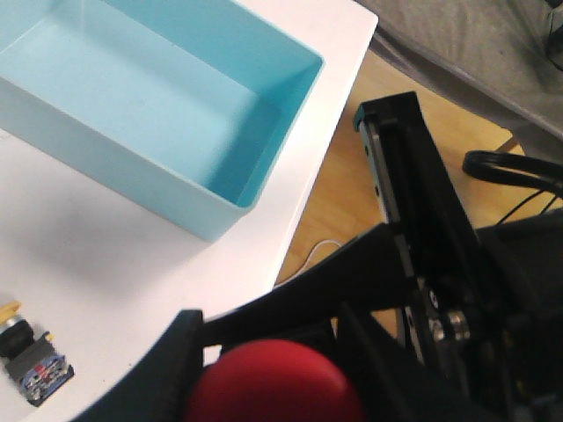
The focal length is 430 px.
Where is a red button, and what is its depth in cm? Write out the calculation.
Location: (274, 385)
Endpoints: (199, 380), (347, 380)
Size in pixels = 347 - 199 = 148 px
True size ~ 2.8 cm
Depth = focal length * true size / size in pixels = 430 * 2.8 / 148 = 8.1 cm
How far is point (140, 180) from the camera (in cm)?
39.2
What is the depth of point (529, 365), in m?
0.108
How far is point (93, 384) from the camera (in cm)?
36.0
